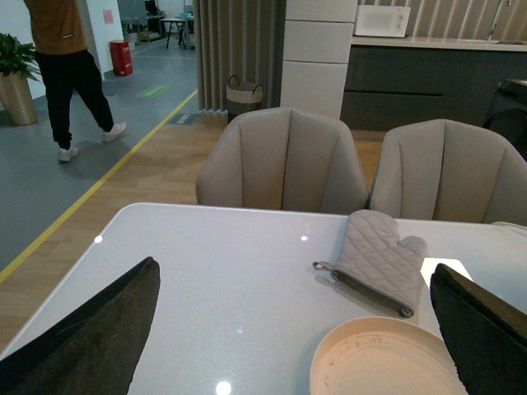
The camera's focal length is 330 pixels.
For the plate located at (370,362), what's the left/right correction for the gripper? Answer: 137 millimetres right.
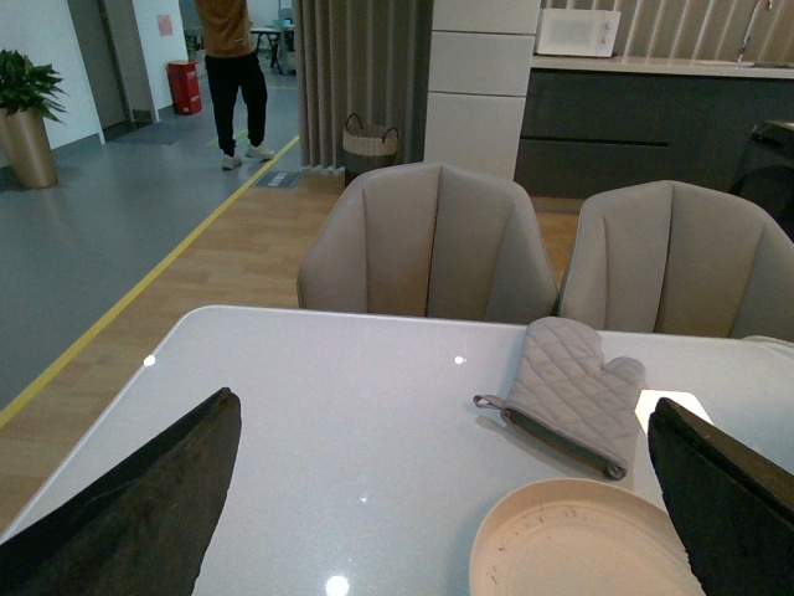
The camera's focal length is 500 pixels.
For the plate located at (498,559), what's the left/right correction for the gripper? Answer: 79 millimetres right.
